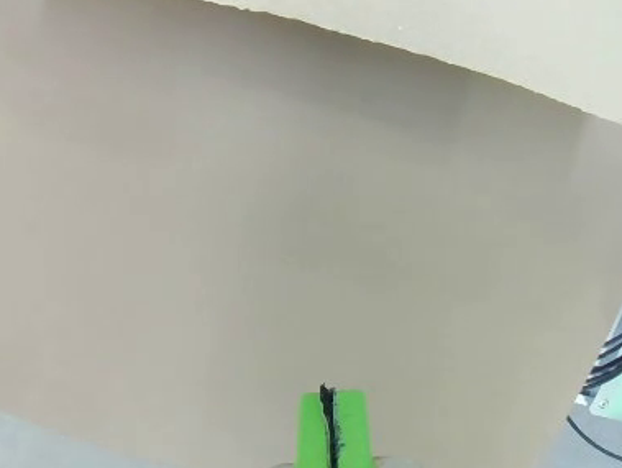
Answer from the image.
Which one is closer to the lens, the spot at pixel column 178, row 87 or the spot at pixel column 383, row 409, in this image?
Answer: the spot at pixel column 178, row 87
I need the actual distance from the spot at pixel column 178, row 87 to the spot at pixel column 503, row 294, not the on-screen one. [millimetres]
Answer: approx 254 mm
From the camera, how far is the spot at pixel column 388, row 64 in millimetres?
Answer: About 352 mm.
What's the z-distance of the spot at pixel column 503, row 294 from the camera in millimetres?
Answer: Roughly 392 mm from the viewpoint.
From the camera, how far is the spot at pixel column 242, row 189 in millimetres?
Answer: Estimated at 381 mm.
